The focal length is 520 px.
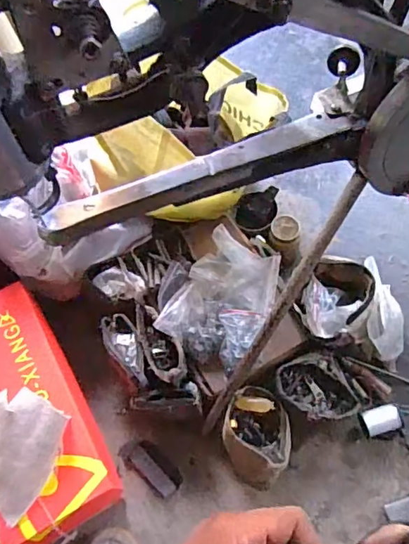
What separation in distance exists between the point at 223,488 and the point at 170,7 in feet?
1.918

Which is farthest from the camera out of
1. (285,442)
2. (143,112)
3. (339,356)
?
(339,356)

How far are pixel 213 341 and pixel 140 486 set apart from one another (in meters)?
0.207

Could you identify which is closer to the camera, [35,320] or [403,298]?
[35,320]

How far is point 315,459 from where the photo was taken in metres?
0.714

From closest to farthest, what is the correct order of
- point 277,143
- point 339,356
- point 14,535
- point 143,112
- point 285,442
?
point 143,112 < point 277,143 < point 14,535 < point 285,442 < point 339,356

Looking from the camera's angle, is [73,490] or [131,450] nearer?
[73,490]

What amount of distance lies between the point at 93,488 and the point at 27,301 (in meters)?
0.255

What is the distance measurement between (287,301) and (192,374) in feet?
0.657

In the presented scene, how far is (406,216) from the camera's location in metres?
0.872

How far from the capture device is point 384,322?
0.694 metres

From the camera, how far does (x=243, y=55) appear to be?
3.285ft

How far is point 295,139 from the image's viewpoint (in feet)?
1.352

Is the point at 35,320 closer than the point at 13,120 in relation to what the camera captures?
No

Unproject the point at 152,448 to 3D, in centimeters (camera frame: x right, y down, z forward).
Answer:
(-6.8, 23.2, 69.6)

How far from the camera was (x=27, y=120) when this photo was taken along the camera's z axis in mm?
286

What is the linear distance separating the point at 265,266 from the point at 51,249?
11.19 inches

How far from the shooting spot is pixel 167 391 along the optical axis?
679 millimetres

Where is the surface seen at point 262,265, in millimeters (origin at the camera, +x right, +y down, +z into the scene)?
(78, -9, 698)

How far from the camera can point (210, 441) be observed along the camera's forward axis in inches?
27.67

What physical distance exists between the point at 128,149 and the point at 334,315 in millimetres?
355

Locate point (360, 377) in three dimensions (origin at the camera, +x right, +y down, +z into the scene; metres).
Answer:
(0.218, 0.148, 0.731)

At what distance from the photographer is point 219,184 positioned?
0.415 metres
